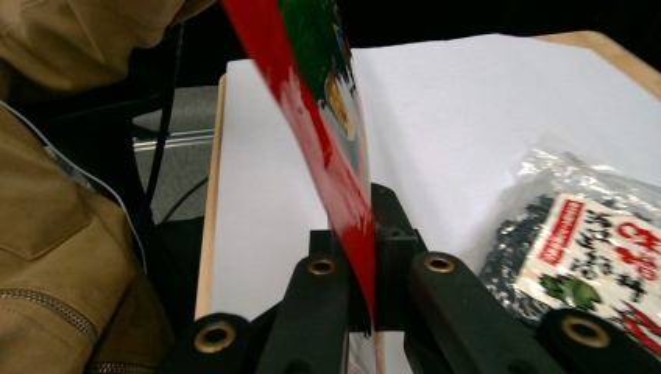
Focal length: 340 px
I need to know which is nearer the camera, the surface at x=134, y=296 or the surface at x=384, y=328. Going with the surface at x=384, y=328.
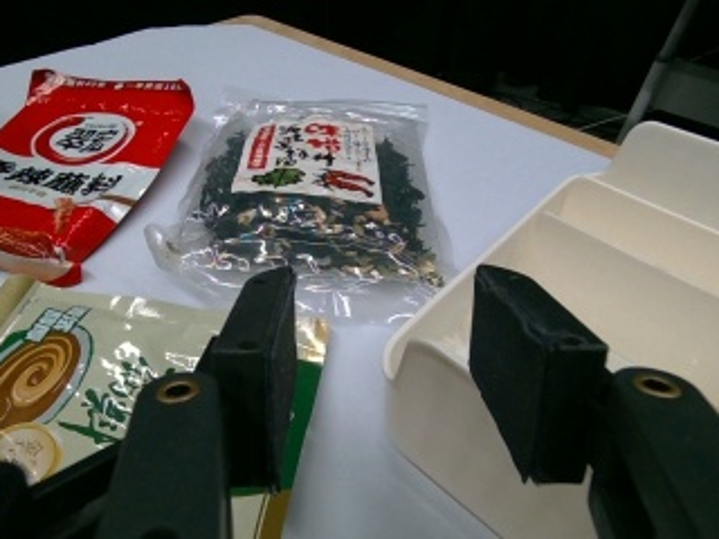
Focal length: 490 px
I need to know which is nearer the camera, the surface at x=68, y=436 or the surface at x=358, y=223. Going with the surface at x=68, y=436.
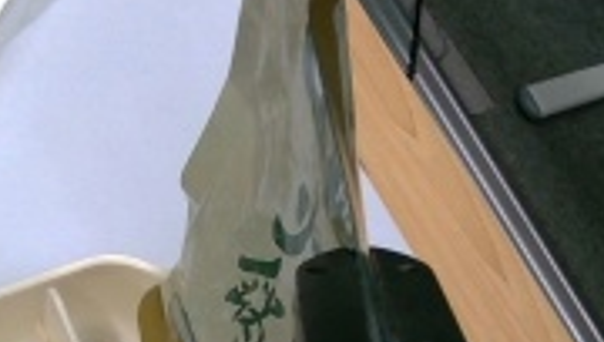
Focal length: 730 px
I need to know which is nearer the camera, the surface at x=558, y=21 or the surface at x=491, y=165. Going with the surface at x=491, y=165.
